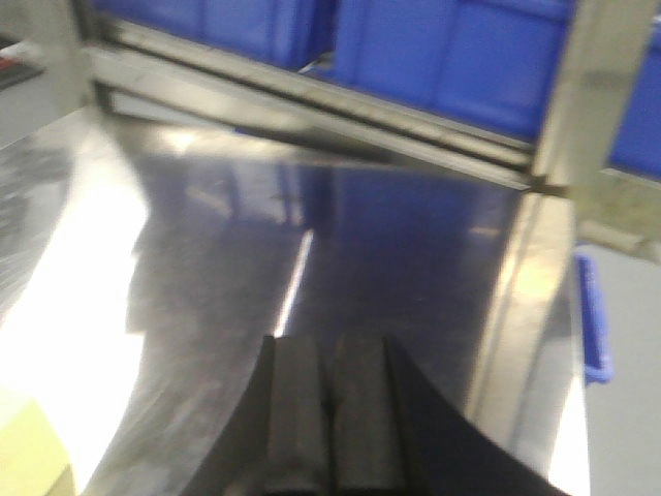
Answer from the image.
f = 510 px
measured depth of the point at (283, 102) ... 635 millimeters
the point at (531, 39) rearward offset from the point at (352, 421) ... 463 millimeters
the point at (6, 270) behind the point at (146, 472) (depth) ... 120 millimeters
